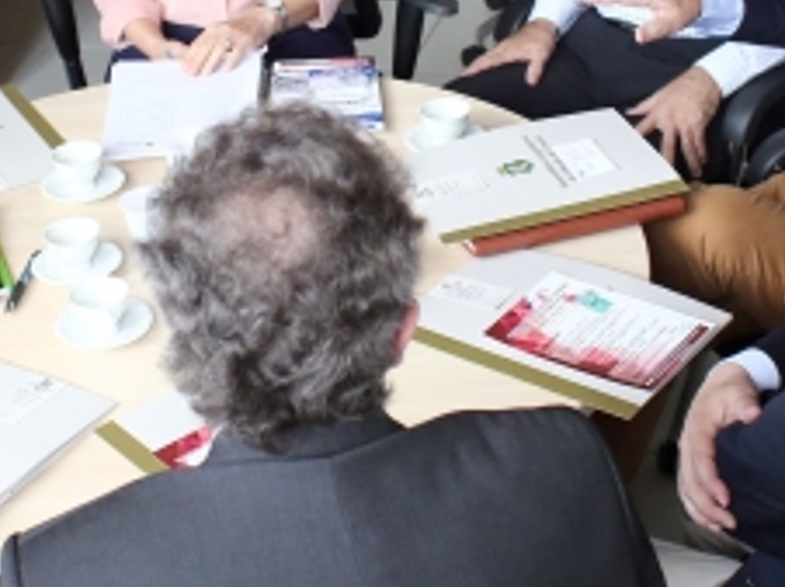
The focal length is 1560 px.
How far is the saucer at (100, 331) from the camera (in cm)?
191.3
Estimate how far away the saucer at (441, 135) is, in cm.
229.9
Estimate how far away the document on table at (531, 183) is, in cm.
216.0
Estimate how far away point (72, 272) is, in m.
2.047
